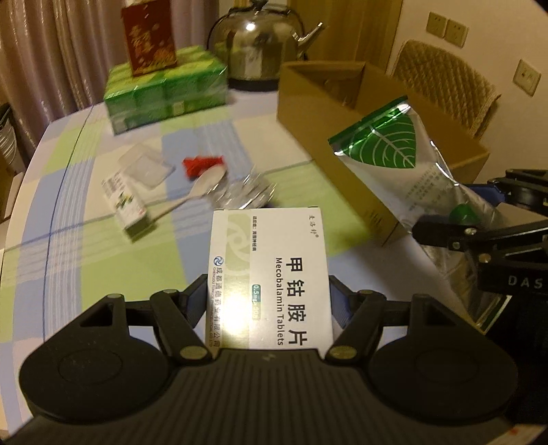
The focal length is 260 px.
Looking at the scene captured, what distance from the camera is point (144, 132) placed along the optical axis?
464 mm

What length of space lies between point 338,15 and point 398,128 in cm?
77.5

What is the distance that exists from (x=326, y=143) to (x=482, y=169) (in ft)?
2.33

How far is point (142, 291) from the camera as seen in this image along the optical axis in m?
0.27

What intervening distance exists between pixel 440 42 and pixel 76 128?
1177mm

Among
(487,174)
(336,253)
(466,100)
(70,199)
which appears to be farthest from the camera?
(487,174)

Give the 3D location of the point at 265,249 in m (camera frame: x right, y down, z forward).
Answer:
(-0.003, 0.018, 0.148)

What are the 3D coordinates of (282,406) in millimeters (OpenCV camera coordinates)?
(3, 39, 43)

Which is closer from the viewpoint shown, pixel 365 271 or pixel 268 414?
pixel 268 414

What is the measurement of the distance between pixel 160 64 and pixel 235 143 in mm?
261

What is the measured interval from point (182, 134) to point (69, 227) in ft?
0.90

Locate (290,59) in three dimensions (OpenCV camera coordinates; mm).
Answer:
(54, -412, 569)

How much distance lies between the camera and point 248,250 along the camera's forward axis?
0.485 feet

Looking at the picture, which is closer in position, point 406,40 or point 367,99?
point 367,99

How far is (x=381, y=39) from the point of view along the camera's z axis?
29.66 inches

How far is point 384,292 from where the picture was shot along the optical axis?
0.28 metres

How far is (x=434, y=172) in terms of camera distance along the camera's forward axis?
14.3cm

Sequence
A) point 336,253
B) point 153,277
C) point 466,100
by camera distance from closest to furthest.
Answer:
1. point 153,277
2. point 336,253
3. point 466,100

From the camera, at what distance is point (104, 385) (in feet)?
0.13

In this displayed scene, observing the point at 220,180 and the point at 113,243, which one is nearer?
the point at 113,243

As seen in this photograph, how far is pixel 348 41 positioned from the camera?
72.5 centimetres

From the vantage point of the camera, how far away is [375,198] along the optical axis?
304 millimetres

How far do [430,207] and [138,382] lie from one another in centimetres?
17.9
